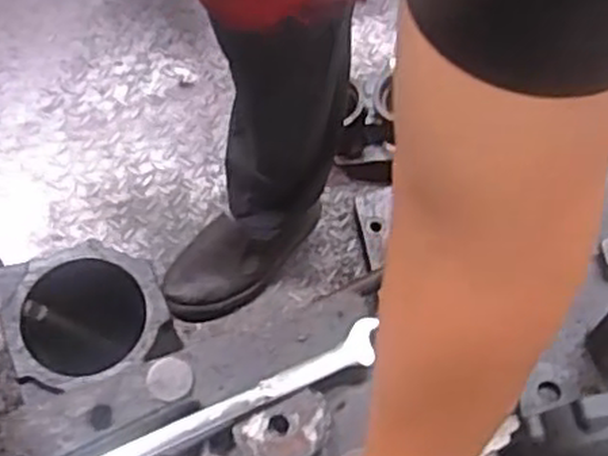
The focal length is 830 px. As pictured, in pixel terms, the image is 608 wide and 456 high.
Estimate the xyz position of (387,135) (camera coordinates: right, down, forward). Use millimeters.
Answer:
(119, -130, 1182)

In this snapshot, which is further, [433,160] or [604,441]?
[604,441]

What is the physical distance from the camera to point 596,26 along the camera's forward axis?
26.7cm

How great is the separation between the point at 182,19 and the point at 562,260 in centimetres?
111.7

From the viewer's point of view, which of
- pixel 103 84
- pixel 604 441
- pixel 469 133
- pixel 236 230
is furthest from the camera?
pixel 103 84

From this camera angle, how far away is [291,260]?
1.16 metres

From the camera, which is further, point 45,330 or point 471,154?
point 45,330

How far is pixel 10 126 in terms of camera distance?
4.114 ft

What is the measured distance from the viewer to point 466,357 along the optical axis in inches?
14.60

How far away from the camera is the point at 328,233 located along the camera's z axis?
1.19 meters

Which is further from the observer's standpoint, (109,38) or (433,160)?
(109,38)

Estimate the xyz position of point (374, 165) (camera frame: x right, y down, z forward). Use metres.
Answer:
(0.108, -0.095, 1.282)

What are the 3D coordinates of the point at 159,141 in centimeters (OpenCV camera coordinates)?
(-22.0, -13.0, 125.4)

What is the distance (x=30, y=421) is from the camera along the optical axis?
66.5cm

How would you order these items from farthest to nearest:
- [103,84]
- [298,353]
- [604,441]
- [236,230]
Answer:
1. [103,84]
2. [236,230]
3. [604,441]
4. [298,353]

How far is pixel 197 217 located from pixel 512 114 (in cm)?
94.6

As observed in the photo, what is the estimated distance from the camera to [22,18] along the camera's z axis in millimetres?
1331

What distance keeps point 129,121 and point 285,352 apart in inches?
26.71

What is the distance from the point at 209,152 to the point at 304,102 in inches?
14.22

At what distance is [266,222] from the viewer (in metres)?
1.07

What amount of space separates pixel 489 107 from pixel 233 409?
0.43 metres

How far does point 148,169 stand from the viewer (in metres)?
1.23

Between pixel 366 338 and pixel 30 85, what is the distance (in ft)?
2.72
